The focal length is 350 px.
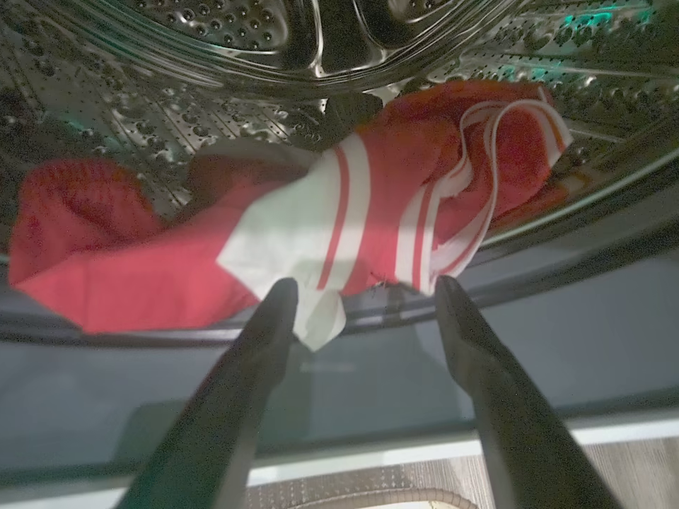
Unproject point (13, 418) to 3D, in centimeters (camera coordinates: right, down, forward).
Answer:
(-12.7, 6.4, 13.9)

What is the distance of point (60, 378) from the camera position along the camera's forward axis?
15.1 centimetres

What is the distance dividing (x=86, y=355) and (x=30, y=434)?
0.034 m

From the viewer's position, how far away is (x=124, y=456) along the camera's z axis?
0.147 meters

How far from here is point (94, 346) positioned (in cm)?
15.9

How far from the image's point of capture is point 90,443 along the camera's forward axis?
0.146m

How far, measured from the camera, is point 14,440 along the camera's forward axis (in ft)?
0.450

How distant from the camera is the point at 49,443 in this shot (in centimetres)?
14.2

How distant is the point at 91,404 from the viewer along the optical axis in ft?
0.492

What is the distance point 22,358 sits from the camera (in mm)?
149

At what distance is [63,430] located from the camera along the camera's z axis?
144 mm

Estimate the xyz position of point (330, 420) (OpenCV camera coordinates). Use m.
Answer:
(-0.003, 0.066, 0.136)

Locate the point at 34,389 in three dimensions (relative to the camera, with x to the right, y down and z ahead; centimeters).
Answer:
(-12.3, 5.5, 14.6)
